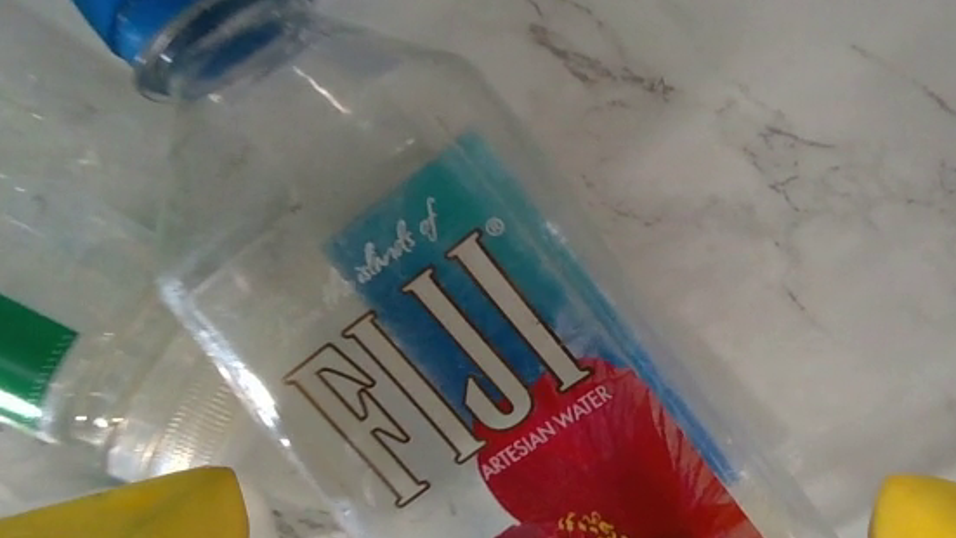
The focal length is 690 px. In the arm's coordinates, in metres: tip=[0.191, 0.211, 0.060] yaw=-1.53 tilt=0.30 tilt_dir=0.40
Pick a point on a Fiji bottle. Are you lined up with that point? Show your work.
Fiji bottle: at (521, 396)
Spot straight below the gripper: (559, 508)
Gap right in the image: about -0.005 m
Gap up in the image: about 0.018 m
Image right, in the arm's axes = (cos(yaw), sin(yaw)) = (cos(-1.53), sin(-1.53)) = (0.041, -0.999)
Image up, in the arm's axes = (-sin(yaw), cos(yaw)) = (0.999, 0.041)
Move = gap right * image right + gap up * image up = -0.005 * (0.041, -0.999) + 0.018 * (0.999, 0.041) = (0.018, 0.006) m
Goal = tip + move = (0.191, 0.211) + (0.018, 0.006) = (0.209, 0.217) m
Length of the move = sqrt(0.018^2 + 0.006^2) = 0.019 m
Lined up (within 0.02 m)? 0.019 < 0.02, so yes
